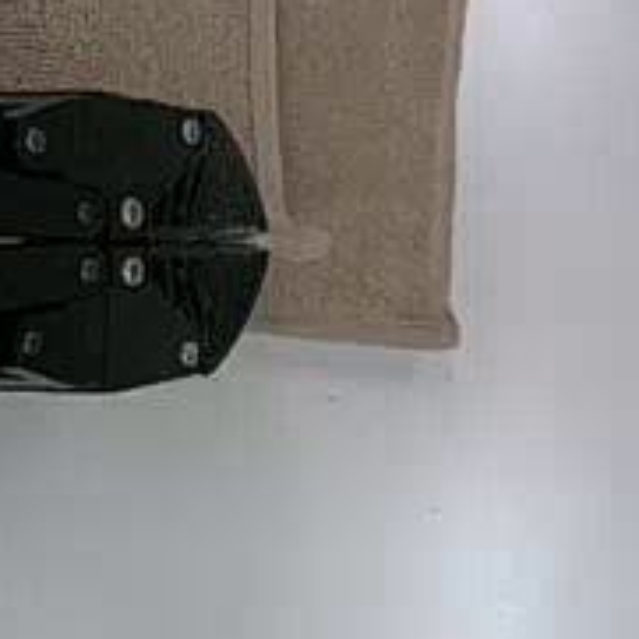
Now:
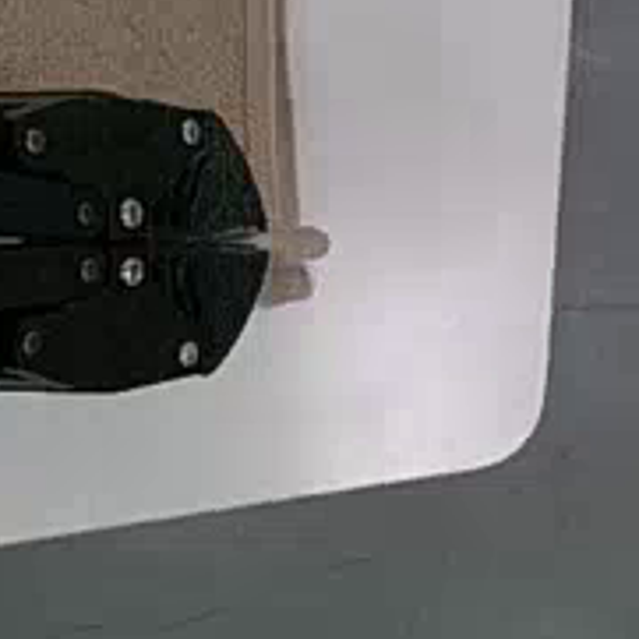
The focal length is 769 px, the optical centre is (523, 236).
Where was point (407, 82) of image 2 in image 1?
[638, 313]
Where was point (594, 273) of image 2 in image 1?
out of view
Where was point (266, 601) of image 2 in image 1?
out of view
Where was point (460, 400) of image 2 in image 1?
out of view
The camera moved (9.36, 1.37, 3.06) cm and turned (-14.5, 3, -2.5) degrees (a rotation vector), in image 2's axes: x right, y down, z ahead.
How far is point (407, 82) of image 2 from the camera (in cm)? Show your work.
In image 1: (638, 313)
Lens distortion: small
With the camera's turn undone = (638, 313) rotated by (14.5, -3, 2.5) degrees = (598, 121)
Disparity in x = 598 - 407 = 191 px
Pixels from centre = 598 - 523 = 75 px
Depth = (focal length · move right - pixels from centre · move ahead) / disparity = (769 · 9.36 - 75 · 3.06) / 191 = (7197.84 - 229.5) / 191 = 6968.34 / 191 = 36.5 cm
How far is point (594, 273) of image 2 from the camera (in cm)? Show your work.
In image 1: out of view, so can't triangulate
Estimated depth ≈ 163.4 cm
